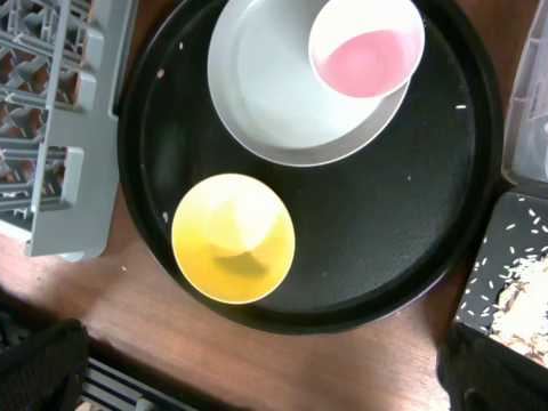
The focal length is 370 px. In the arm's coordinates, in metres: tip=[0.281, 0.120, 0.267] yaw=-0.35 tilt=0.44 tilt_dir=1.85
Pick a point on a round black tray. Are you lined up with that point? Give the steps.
Round black tray: pixel (387, 207)
Spot straight below the gripper: (339, 219)
Gap right in the picture ≈ 0.044 m
Gap up in the picture ≈ 0.014 m
Picture right, in the arm's axes = (cos(yaw), sin(yaw)) = (cos(-0.35), sin(-0.35)) = (0.939, -0.343)
Picture up, in the arm's axes = (-sin(yaw), cos(yaw)) = (0.343, 0.939)
Move = gap right × picture right + gap up × picture up = 0.044 × (0.939, -0.343) + 0.014 × (0.343, 0.939) = (0.046, -0.002) m
Target = tip + move = (0.281, 0.120) + (0.046, -0.002) = (0.327, 0.118) m
Distance to move = √(0.046² + (-0.002)²) = 0.046 m
Lined up (within 0.02 m)? 0.046 ≥ 0.02, so no
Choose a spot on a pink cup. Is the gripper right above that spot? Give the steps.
Pink cup: pixel (368, 32)
Spot straight below the gripper: (339, 219)
Gap right in the picture ≈ 0.024 m
Gap up in the picture ≈ 0.145 m
Picture right, in the arm's axes = (cos(yaw), sin(yaw)) = (cos(-0.35), sin(-0.35)) = (0.939, -0.343)
Picture up, in the arm's axes = (-sin(yaw), cos(yaw)) = (0.343, 0.939)
Move = gap right × picture right + gap up × picture up = 0.024 × (0.939, -0.343) + 0.145 × (0.343, 0.939) = (0.072, 0.128) m
Target = tip + move = (0.281, 0.120) + (0.072, 0.128) = (0.353, 0.248) m
Distance to move = √(0.072² + 0.128²) = 0.147 m
Lined up (within 0.02 m)? 0.147 ≥ 0.02, so no
